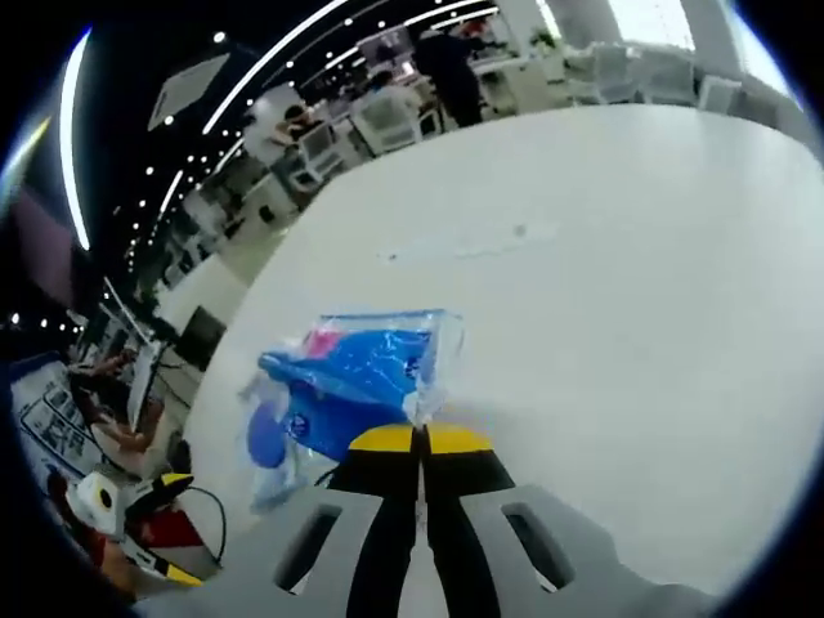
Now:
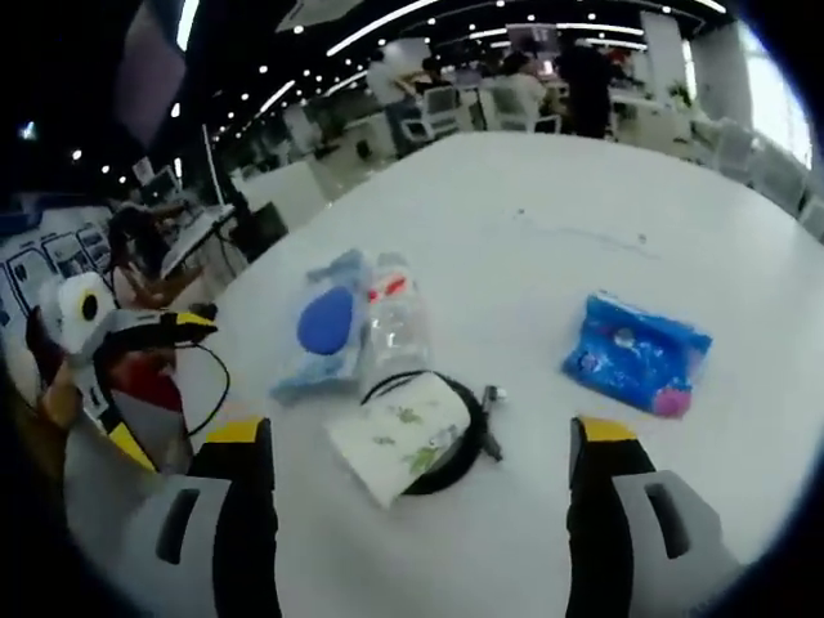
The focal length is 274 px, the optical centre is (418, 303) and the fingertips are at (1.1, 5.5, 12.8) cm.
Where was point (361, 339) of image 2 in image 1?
[292, 447]
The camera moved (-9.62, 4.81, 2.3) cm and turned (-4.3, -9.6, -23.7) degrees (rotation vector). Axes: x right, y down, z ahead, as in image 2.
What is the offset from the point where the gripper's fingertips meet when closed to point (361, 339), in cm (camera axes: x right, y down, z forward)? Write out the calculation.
In image 1: (292, 447)
Lens distortion: too large to triangulate
Depth ≈ 28.4 cm
Right of the camera ≈ -6.1 cm
Down from the camera ≈ 3.8 cm
From the fingertips = (right, down, depth) - fingertips = (-6.1, 3.8, 28.4) - (1.1, 5.5, 12.8) = (-7.2, -1.7, 15.6) cm
Would the fingertips close on that exact spot? no
